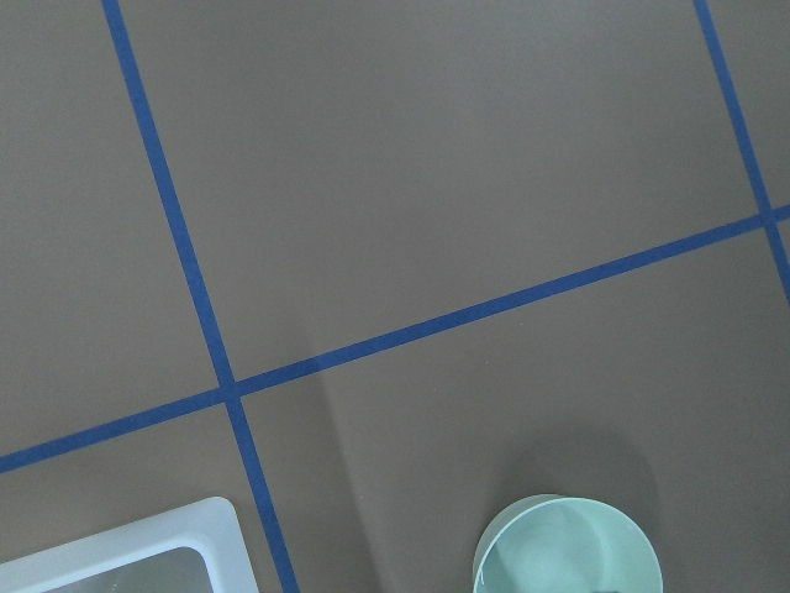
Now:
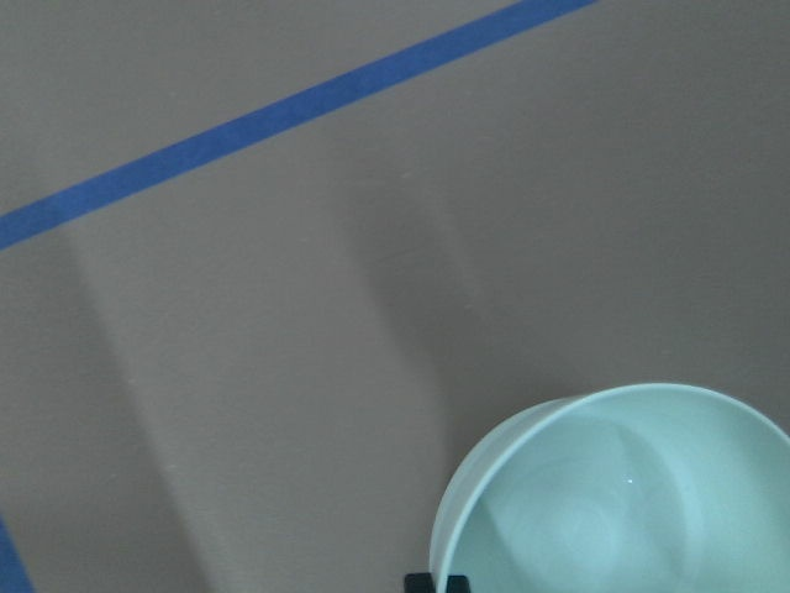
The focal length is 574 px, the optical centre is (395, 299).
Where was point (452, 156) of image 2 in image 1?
[513, 354]
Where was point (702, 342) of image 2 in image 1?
[630, 461]
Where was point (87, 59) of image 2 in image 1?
[341, 290]
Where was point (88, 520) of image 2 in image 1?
[315, 520]
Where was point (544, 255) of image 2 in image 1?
[554, 408]
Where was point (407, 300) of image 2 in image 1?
[483, 425]
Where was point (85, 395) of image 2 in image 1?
[322, 457]
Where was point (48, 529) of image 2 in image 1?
[296, 522]
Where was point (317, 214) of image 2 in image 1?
[444, 377]
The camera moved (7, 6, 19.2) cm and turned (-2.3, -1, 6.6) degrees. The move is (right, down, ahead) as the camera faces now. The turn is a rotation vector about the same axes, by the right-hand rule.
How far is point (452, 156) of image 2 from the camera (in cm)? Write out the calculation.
In image 1: (513, 354)
Lens distortion: small
With the camera's turn undone = (513, 354) rotated by (2.3, 1, -6.6) degrees = (527, 317)
Parallax in y = 317 - 156 = 161 px
Pixels from centre = 317 - 299 = 18 px
Depth = (focal length * move down - pixels from centre * move ahead) / parallax = (574 * 6 - 18 * 19.2) / 161 = (3444 - 345.6) / 161 = 3098.4 / 161 = 19.2 cm
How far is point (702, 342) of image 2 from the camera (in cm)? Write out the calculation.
In image 1: (630, 461)
Lens distortion: small
With the camera's turn undone = (630, 461) rotated by (2.3, 1, -6.6) degrees = (655, 409)
Parallax in y = 409 - 342 = 67 px
Pixels from centre = 409 - 299 = 110 px
Depth = (focal length * move down - pixels from centre * move ahead) / parallax = (574 * 6 - 110 * 19.2) / 67 = (3444 - 2112) / 67 = 1332 / 67 = 19.9 cm
